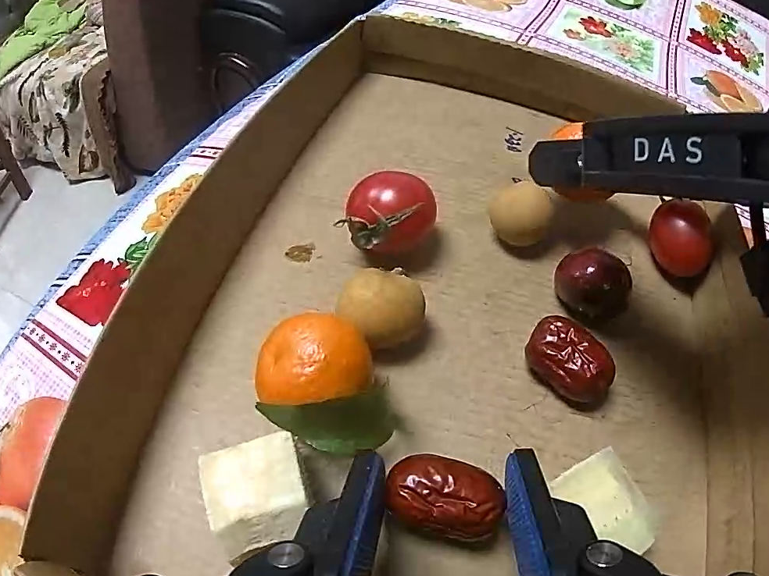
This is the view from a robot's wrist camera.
Let's figure out how wide the wrinkled red date at column 565, row 357 is.
A. 3mm
B. 22mm
C. 6mm
D. 11mm
B
Between the wrinkled red date at column 565, row 357 and the green leaf at column 352, row 424, which is further from where the shot was taken?
A. the wrinkled red date
B. the green leaf
A
Length of the wrinkled red date at column 565, row 357?
A. 31mm
B. 51mm
C. 137mm
D. 83mm
A
